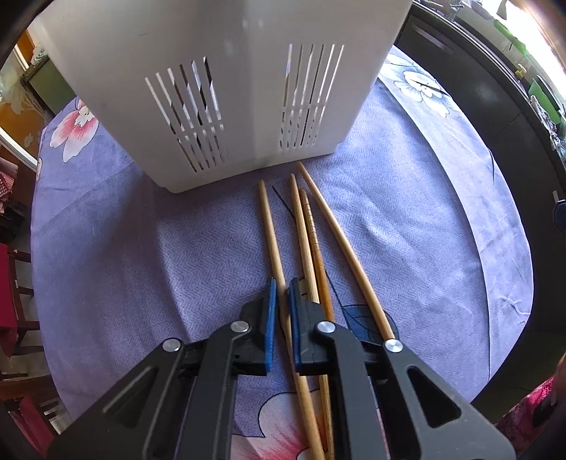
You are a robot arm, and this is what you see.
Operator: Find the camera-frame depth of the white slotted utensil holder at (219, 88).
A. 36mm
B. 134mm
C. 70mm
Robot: C
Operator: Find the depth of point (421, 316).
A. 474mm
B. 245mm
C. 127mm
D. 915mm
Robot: C
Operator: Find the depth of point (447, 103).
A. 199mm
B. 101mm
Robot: A
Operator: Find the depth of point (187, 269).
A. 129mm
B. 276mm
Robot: A
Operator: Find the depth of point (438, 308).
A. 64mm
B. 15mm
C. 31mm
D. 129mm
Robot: D
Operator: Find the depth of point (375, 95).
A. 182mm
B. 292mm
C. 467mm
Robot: A
